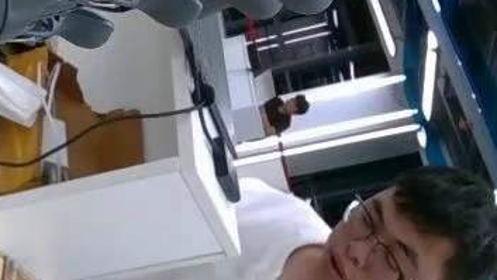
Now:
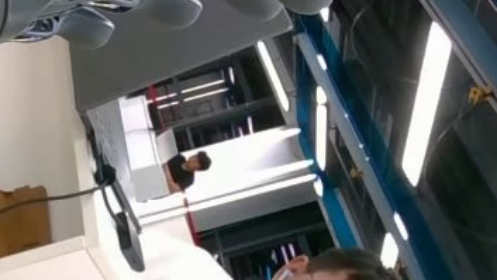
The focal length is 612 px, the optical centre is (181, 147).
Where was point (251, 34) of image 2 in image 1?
out of view
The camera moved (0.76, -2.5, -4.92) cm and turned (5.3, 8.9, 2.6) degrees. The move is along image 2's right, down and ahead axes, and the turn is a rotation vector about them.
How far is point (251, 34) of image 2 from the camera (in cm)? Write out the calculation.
Match in image 1: out of view, so can't triangulate
Depth ~ 63.9 cm
